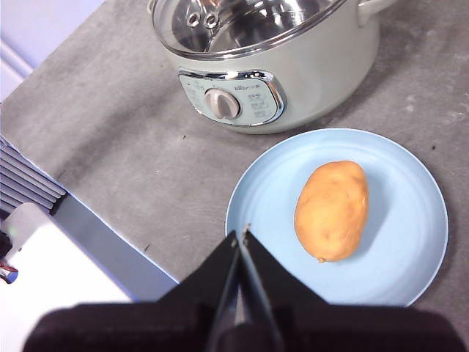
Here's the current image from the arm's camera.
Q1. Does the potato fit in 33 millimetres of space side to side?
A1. No.

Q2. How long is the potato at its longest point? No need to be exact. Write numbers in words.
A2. Ninety millimetres.

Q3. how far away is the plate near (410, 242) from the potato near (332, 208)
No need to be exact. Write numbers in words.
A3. Eighty-two millimetres.

